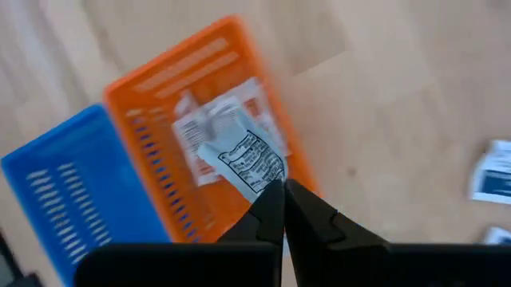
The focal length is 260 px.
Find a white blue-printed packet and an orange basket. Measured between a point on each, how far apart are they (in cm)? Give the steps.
White blue-printed packet: pixel (490, 184), depth ≈ 19.3 cm
Orange basket: pixel (211, 63), depth ≈ 19.9 cm
Difference in the image plane ≈ 23.0 cm
Depth difference = 19.9 - 19.3 = 0.6 cm
Straight-line distance = √(difference in the image plane² + depth difference²) = √(23.0² + 0.6²) = 23.0 cm
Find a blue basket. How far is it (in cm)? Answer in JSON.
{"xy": [72, 175], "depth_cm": 25.1}
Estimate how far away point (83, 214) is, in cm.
24.6
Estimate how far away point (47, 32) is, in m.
0.247
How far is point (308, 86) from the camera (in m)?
0.208
